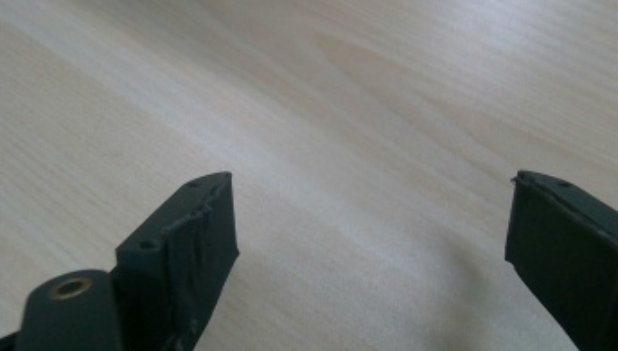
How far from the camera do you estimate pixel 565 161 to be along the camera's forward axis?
130 mm

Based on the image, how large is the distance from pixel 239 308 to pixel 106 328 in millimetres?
61

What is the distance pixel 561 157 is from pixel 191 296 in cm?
12.7

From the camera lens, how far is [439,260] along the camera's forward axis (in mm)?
116

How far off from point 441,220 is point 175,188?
85 millimetres

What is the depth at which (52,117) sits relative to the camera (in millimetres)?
141

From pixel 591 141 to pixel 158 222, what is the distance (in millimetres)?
144

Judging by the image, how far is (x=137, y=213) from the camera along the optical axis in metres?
0.125

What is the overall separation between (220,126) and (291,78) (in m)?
0.033

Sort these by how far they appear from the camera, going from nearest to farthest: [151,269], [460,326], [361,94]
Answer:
[151,269], [460,326], [361,94]

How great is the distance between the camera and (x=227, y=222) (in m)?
0.091

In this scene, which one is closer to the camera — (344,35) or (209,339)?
(209,339)

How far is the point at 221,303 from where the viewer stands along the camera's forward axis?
112mm

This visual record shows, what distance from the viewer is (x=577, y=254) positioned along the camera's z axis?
0.069 metres

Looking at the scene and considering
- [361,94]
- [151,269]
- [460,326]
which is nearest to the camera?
[151,269]

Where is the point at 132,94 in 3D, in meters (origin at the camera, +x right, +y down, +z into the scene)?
(-0.064, -0.030, 0.145)

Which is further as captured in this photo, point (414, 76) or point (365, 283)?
point (414, 76)

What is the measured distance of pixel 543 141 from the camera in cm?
13.4

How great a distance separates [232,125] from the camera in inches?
5.46

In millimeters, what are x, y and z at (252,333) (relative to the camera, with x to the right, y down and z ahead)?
(-15, 43, 109)

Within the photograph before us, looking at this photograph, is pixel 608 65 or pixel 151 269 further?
pixel 608 65

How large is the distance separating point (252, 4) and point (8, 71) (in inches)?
3.74

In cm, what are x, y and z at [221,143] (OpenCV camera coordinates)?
(-2.9, -1.1, 13.6)
